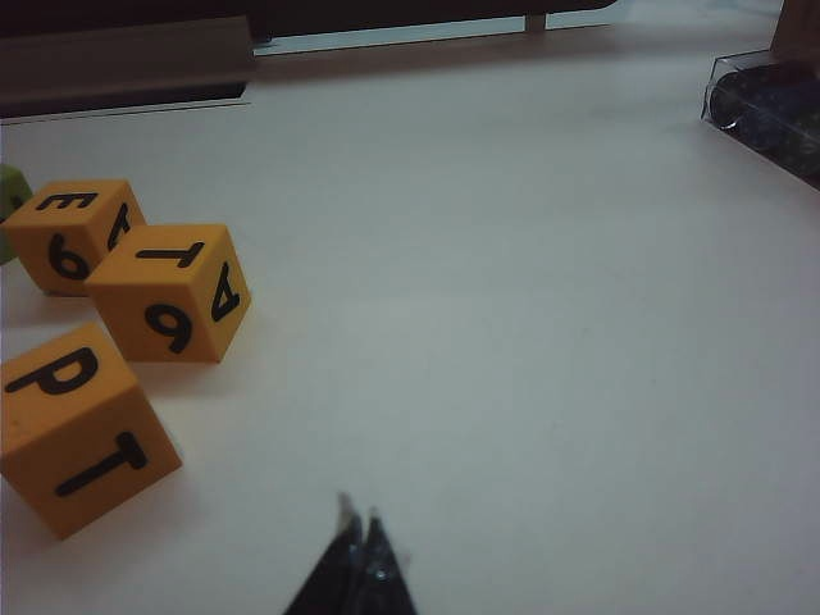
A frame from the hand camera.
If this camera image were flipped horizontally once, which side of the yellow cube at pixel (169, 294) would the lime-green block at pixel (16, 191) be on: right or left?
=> right
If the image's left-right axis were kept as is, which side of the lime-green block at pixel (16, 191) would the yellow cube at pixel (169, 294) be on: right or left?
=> right
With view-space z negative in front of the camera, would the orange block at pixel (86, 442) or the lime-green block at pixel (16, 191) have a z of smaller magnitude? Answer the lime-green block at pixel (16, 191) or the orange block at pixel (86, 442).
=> the orange block
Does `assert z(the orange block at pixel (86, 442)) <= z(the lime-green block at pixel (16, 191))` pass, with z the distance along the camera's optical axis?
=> yes
